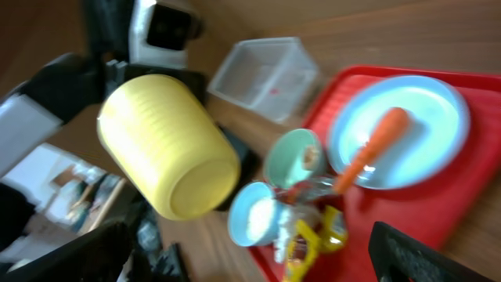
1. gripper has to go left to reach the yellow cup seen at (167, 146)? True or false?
True.
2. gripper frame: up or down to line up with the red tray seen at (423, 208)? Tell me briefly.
The gripper should go down.
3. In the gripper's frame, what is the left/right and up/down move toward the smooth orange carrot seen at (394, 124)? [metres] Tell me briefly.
It's 0.196 meters to the right and 0.051 meters down.
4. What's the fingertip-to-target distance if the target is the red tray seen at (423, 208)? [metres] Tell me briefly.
0.305 meters away.
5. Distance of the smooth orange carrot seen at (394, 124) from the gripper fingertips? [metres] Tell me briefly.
My estimate: 0.321 meters.
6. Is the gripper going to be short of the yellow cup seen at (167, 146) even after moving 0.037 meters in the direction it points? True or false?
True.
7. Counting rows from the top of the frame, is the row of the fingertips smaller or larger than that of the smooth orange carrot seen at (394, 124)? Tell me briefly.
The row number is larger for the fingertips.
